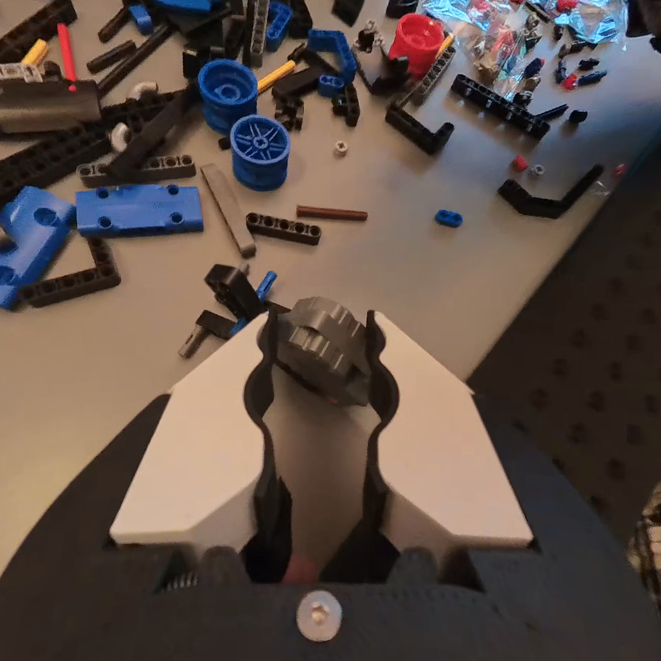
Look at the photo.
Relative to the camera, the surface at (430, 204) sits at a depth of 23.0 centimeters.
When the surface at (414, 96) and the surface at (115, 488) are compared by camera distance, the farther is the surface at (414, 96).
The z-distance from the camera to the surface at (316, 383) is 16.0 centimeters.
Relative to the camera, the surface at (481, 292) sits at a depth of 21.6 centimeters.
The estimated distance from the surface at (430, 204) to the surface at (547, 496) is 19.5 centimeters.
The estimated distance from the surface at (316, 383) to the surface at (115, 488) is 10.0 centimeters.
